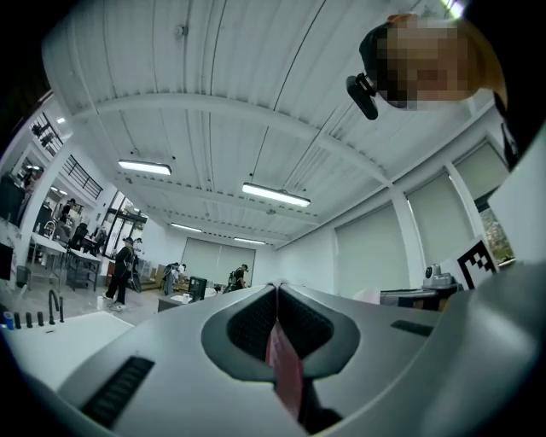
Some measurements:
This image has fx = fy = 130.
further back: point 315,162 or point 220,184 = point 220,184
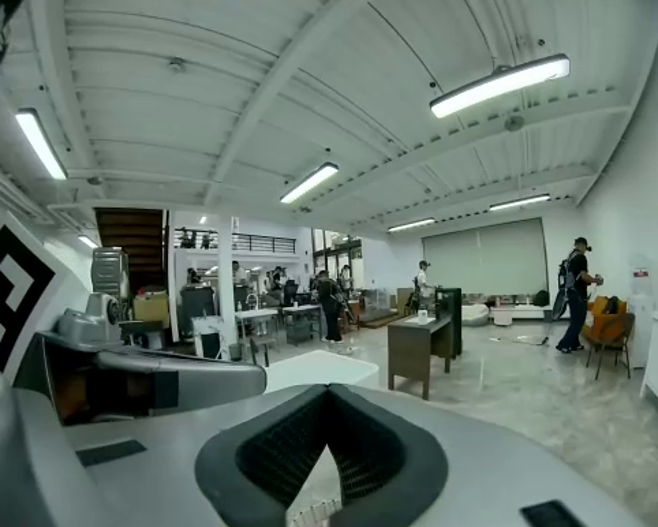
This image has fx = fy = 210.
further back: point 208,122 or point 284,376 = point 208,122
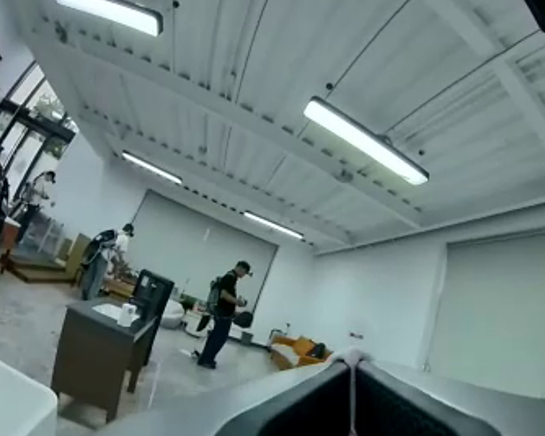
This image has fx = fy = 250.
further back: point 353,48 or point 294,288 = point 294,288
